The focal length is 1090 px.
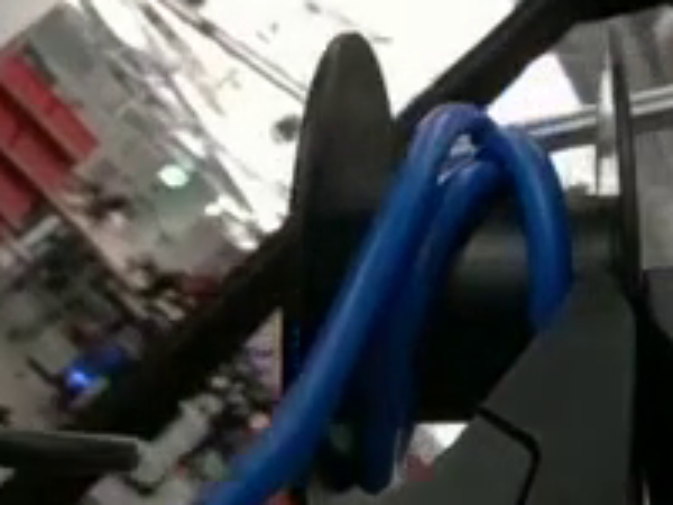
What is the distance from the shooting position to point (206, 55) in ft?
18.363

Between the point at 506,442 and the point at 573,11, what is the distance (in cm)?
73.6

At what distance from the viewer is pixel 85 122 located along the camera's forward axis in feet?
19.056

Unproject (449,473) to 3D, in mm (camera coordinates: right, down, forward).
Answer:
(7, 13, 66)

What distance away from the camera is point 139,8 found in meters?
5.549

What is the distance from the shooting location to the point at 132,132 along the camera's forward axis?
5.848 meters

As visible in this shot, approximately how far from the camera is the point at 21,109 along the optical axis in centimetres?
573.3

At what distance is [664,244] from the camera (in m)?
4.054

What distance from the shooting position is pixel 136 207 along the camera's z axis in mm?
5893

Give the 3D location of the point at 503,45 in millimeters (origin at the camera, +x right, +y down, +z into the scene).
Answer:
(118, -147, 758)

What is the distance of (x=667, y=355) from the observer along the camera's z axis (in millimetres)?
84

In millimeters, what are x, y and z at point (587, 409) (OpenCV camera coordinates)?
(17, 10, 73)

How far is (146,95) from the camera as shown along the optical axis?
5826 mm
